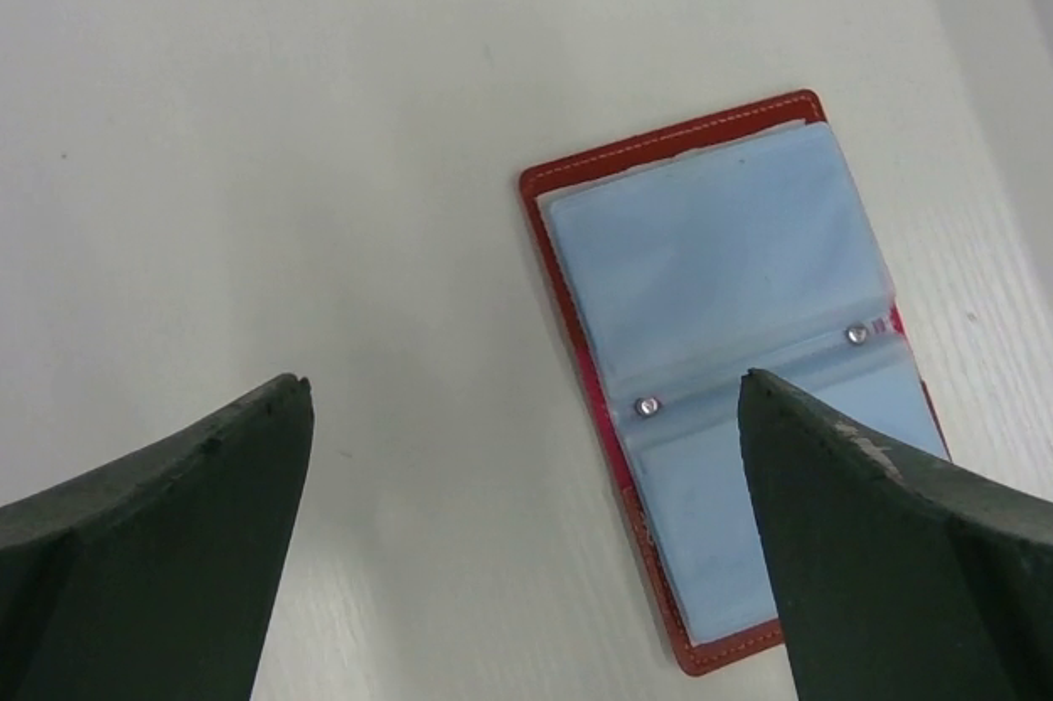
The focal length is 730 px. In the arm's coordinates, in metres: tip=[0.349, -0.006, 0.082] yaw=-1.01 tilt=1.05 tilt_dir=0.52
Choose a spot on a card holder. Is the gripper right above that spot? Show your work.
Card holder: at (718, 275)
Going straight down, the gripper lands at: (512, 399)
Offset right in the image: about 0.063 m
Offset up in the image: about 0.037 m
Image right, in the arm's axes = (cos(yaw), sin(yaw)) = (cos(-1.01), sin(-1.01)) = (0.532, -0.847)
Image up, in the arm's axes = (-sin(yaw), cos(yaw)) = (0.847, 0.532)
Move = offset right * image right + offset up * image up = 0.063 * (0.532, -0.847) + 0.037 * (0.847, 0.532) = (0.065, -0.034) m
New position = tip + move = (0.349, -0.006) + (0.065, -0.034) = (0.414, -0.040) m
Length of the move = sqrt(0.065^2 + (-0.034)^2) = 0.073 m
Lined up (within 0.02 m)? 0.073 >= 0.02, so no
